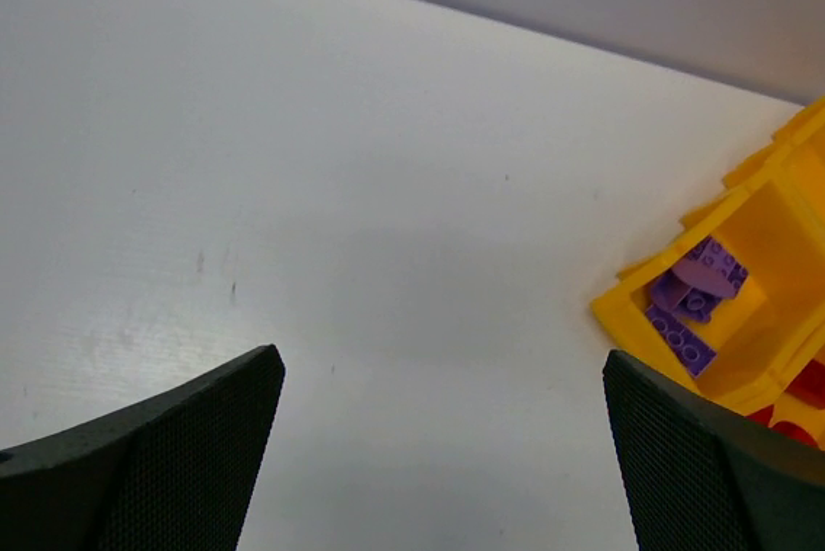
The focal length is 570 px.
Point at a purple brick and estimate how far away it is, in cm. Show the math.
Position in the image: (689, 346)
Edge pixels: (648, 308), (707, 367)
Span in the image = √((707 - 648)² + (367 - 308)²) = 83 px
Actual span ≈ 6.2 cm
Depth = focal length × actual span / span in the image = 570 × 6.2 / 83 = 42.6 cm
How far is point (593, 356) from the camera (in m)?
0.45
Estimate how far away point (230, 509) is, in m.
0.12
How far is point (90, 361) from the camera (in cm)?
34.8
